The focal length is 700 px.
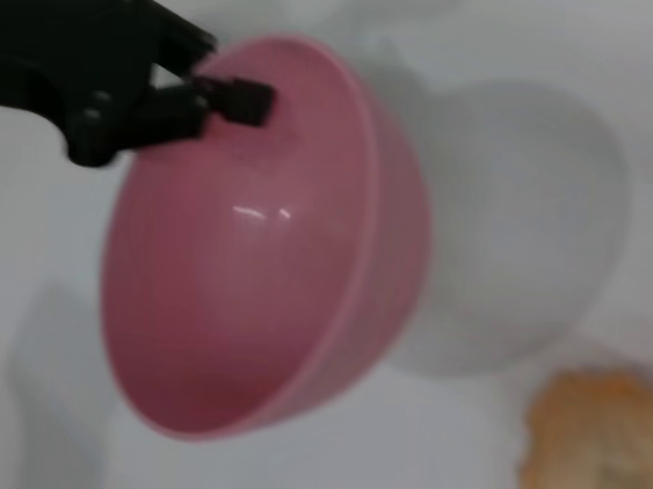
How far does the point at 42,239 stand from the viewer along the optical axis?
515mm

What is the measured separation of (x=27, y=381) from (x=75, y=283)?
0.238 ft

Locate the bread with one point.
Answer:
(608, 447)

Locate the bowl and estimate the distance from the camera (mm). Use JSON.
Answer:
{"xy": [251, 262], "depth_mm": 353}

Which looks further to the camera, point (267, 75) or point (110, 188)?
point (110, 188)

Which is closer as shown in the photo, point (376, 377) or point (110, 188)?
point (376, 377)

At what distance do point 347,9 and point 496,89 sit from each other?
118 mm

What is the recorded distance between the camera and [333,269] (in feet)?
1.101

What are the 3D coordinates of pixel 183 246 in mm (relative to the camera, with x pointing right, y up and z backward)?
(-71, -1, -352)

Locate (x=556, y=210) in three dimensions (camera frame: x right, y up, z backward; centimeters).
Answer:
(10.4, 1.5, -31.5)

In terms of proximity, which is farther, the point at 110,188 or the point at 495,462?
the point at 110,188

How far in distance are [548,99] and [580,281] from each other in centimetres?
9.1

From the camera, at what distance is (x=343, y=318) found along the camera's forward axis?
0.226 meters

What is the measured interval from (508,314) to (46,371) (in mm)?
314

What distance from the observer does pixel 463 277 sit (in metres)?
0.330

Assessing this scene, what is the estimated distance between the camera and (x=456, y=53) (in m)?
0.368

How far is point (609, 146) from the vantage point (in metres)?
0.310

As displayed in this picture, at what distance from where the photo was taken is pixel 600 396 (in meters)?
0.272

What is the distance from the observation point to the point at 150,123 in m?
0.287
